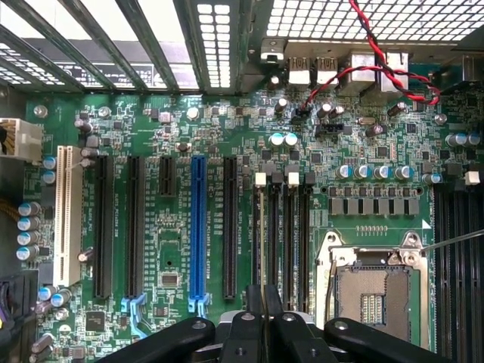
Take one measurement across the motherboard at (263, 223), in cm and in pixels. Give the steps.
True span ≈ 26.9 cm
Edges: (36, 229), (433, 219)
Span in pixels = √((433 − 36)² + (229 − 219)²) = 397 px
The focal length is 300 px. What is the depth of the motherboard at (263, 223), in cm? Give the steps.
Depth = focal length × true span / span in pixels = 300 × 26.9 / 397 = 20.3 cm
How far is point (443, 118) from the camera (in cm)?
20.7
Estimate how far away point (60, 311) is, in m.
0.19
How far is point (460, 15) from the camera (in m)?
0.15
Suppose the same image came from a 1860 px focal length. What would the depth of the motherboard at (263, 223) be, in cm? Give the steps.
Depth = focal length × true span / span in pixels = 1860 × 26.9 / 397 = 126.0 cm
